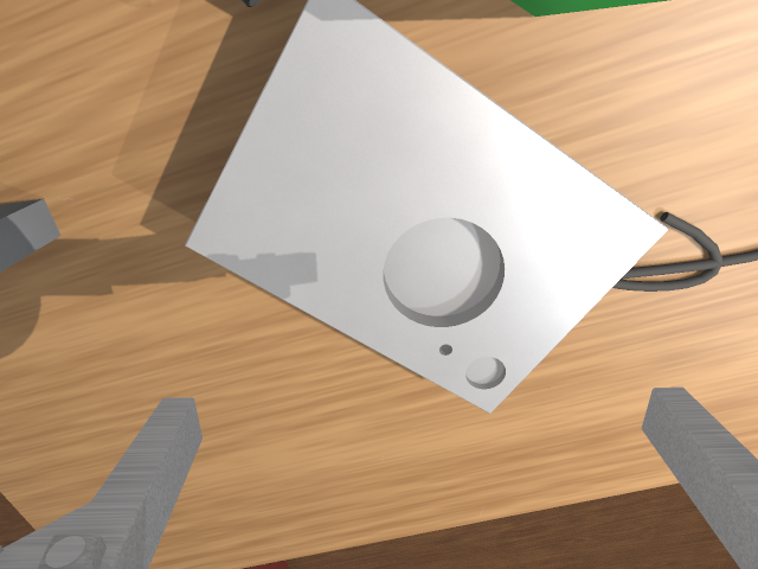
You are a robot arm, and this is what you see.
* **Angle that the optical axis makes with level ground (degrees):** 63°
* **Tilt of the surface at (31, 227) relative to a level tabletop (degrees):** 90°
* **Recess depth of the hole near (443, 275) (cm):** 1 centimeter
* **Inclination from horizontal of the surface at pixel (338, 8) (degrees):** 0°
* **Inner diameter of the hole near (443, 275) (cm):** 5 centimeters
